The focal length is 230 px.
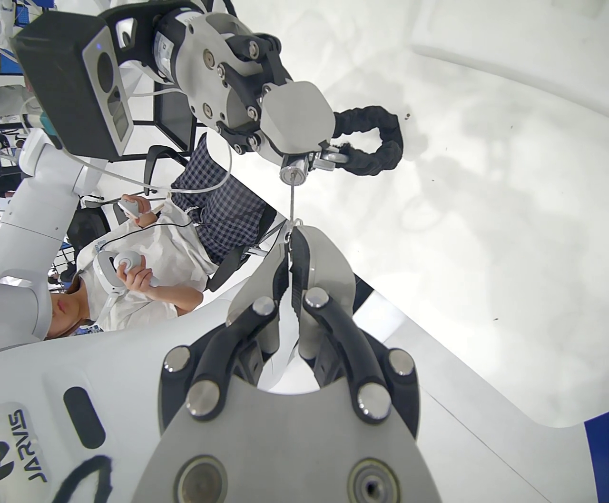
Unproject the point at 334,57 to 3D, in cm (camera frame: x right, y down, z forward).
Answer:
(6.6, -31.6, 37.5)

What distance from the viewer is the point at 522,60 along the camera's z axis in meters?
0.225

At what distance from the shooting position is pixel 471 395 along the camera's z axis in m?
1.050

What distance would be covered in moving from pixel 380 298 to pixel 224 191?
0.640 metres

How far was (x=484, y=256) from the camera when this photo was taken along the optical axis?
0.340 metres

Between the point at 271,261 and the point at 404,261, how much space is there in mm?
378

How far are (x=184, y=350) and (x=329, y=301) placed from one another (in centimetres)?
5.1

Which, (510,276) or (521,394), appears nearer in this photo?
(510,276)

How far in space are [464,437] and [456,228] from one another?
152.3 cm

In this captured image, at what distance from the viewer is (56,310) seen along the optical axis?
0.591 meters

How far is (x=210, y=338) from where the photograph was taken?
0.077m

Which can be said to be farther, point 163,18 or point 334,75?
point 334,75

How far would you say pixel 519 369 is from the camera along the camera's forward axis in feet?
1.150

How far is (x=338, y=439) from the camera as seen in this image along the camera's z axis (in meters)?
0.051

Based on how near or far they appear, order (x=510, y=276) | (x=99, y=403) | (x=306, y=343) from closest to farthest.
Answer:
(x=306, y=343), (x=99, y=403), (x=510, y=276)

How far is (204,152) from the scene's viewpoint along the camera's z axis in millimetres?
753

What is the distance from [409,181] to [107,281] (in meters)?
0.788

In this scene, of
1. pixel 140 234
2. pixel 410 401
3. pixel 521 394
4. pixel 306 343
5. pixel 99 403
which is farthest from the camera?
pixel 140 234

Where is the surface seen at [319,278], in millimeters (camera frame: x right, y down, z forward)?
(9, 16, 98)

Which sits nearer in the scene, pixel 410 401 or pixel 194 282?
pixel 410 401

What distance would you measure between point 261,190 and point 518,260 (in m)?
0.524

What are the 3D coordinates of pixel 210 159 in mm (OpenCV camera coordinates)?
(-293, -278, 761)

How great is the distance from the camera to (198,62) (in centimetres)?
15.6
